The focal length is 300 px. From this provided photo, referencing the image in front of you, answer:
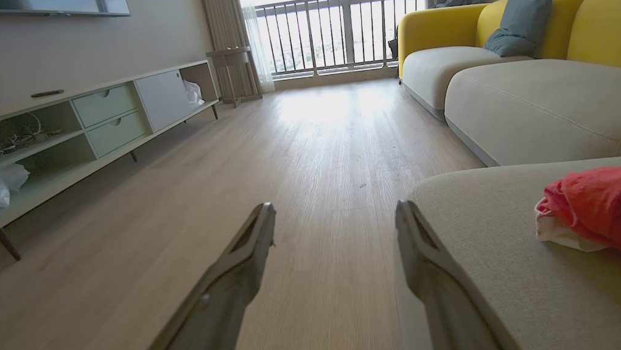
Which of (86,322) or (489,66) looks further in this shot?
(489,66)

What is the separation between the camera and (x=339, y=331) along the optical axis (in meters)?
0.667

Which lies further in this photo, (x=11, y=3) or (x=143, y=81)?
(x=143, y=81)

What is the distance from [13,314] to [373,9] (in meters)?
3.513

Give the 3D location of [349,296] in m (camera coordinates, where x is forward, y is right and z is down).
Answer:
(0.747, 0.097, 0.295)

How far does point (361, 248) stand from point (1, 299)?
1.120m

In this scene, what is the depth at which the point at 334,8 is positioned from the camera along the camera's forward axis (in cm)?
321.1

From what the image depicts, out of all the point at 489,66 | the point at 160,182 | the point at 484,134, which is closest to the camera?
the point at 484,134

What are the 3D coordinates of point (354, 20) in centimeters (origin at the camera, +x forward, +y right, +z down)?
(324.6, 48.1, -170.2)

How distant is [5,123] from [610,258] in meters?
1.816

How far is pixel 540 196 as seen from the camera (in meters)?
0.374

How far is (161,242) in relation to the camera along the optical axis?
3.616 ft

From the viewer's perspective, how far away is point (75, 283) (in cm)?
98.0

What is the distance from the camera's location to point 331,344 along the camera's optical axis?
0.644 m

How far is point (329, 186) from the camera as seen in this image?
125.0cm

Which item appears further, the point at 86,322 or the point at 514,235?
the point at 86,322

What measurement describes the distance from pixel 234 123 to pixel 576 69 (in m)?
2.117

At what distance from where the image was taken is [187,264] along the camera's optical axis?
38.08 inches

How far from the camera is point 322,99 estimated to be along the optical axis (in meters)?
2.763

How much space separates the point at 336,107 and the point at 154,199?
1.505m

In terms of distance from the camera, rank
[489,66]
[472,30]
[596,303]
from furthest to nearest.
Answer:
[472,30]
[489,66]
[596,303]

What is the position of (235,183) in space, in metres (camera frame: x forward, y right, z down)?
(1.436, -0.344, 0.039)

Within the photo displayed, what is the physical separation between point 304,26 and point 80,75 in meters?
2.289
